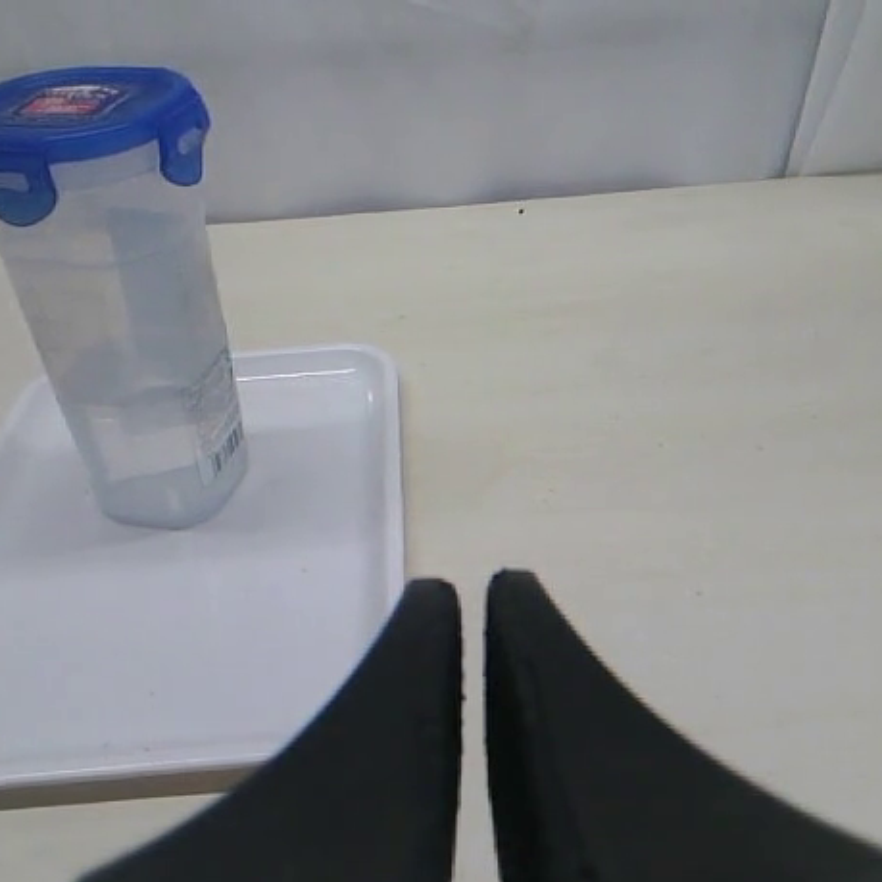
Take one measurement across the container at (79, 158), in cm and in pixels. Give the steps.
Actual size ~ 18.5 cm
Edge pixels: (51, 72), (230, 492)
Apparent size = sqrt((230 - 51)**2 + (492 - 72)**2) = 457 px
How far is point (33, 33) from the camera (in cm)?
62.2
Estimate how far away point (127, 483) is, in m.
0.40
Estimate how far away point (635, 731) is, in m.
0.08
